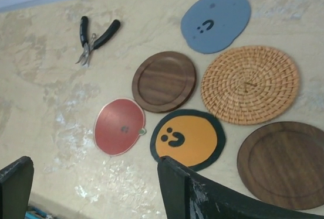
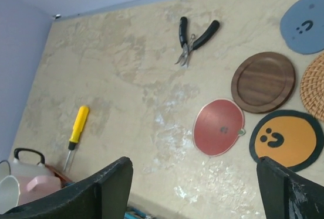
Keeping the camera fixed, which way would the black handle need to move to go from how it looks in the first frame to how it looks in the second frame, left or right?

right

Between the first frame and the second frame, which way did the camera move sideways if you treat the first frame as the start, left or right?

left

